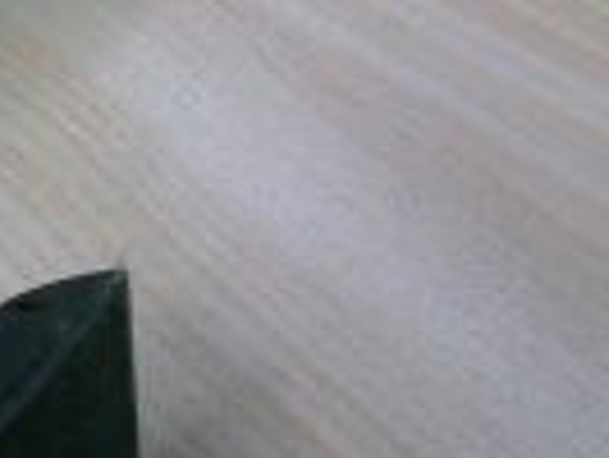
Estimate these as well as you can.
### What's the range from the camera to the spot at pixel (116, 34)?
13.8 centimeters.

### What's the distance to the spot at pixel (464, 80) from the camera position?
12.9 centimeters.

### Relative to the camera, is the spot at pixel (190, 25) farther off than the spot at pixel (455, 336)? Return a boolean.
True

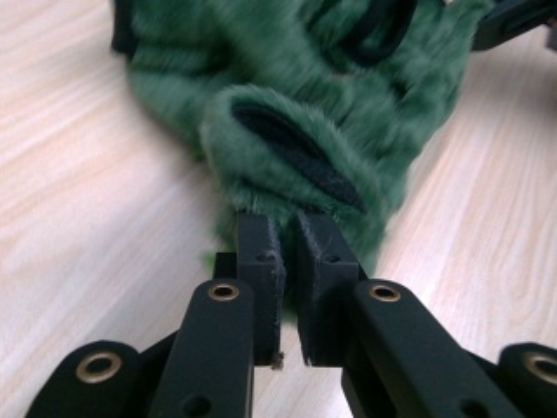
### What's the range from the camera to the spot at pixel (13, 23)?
20.1 centimeters.

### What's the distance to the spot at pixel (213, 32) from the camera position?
16.6 centimeters.

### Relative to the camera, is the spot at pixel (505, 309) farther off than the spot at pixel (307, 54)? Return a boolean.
True

